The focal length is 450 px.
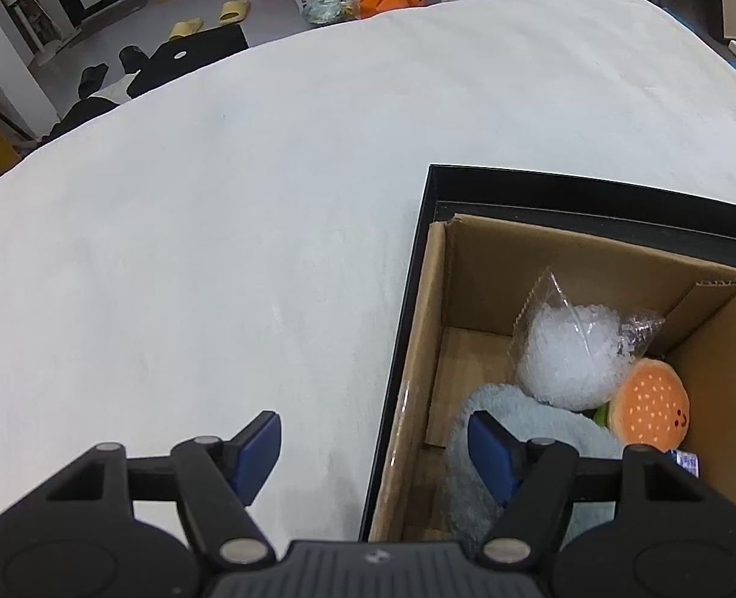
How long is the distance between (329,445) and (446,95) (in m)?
0.297

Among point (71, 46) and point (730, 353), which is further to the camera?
point (71, 46)

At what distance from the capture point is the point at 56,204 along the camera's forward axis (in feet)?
1.266

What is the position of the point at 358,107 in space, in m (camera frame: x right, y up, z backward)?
(-0.008, 0.166, -0.365)

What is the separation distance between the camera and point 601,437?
0.471 feet

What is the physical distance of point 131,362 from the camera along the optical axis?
27.6 cm

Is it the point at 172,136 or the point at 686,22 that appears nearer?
the point at 172,136

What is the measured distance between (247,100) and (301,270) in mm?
223

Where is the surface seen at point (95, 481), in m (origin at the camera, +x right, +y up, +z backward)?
(-0.058, -0.038, -0.077)

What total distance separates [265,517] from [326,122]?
304mm

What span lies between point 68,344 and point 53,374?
2.7 cm

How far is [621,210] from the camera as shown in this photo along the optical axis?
25.4cm

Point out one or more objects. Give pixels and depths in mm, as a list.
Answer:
- orange burger plush [650,414]: 166 mm
- white bed cover [230,212]: 326 mm
- pale blue fluffy plush [532,423]: 150 mm

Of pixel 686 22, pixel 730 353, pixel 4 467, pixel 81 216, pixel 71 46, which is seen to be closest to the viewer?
pixel 730 353

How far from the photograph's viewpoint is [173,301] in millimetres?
295

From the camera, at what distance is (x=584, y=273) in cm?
16.5

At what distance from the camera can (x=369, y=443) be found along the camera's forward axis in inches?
8.95

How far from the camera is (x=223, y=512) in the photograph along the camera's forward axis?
6.9cm
